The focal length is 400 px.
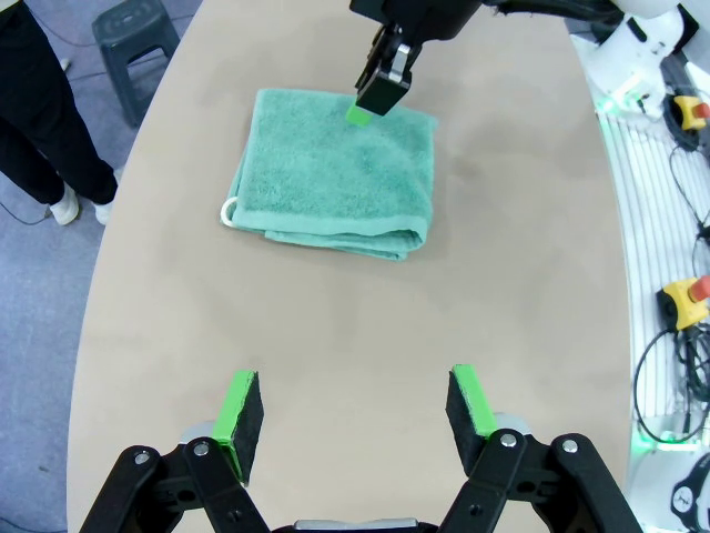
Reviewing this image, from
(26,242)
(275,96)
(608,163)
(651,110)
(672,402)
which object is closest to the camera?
(275,96)

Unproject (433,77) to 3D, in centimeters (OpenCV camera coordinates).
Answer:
(10.2, -25.1, 46.4)

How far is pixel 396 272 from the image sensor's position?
0.387 m

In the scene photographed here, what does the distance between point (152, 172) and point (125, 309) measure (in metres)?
0.151

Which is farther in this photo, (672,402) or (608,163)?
(672,402)

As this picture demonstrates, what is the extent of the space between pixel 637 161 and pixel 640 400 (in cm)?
46.6

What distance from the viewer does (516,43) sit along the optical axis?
1.666ft

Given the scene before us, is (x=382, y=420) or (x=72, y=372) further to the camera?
(x=72, y=372)

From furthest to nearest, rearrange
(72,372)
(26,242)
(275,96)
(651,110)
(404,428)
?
(26,242), (72,372), (651,110), (275,96), (404,428)

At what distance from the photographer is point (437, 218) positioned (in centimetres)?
40.7

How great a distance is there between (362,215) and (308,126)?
11.9 cm

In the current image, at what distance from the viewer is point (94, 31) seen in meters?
1.031

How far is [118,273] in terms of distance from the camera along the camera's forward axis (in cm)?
35.9

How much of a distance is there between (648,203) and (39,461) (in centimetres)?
192.5

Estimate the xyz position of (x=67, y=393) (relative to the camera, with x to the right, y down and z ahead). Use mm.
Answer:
(-990, 412, 1102)

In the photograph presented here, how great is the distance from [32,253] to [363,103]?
1552 millimetres

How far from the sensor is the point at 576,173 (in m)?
0.446

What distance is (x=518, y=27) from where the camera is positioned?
20.59 inches

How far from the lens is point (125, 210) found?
0.378m

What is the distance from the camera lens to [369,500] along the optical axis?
1.062ft

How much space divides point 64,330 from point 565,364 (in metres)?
1.474

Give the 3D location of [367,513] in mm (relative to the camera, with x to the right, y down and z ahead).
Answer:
(13, 215, 319)

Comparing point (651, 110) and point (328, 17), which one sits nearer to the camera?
point (328, 17)
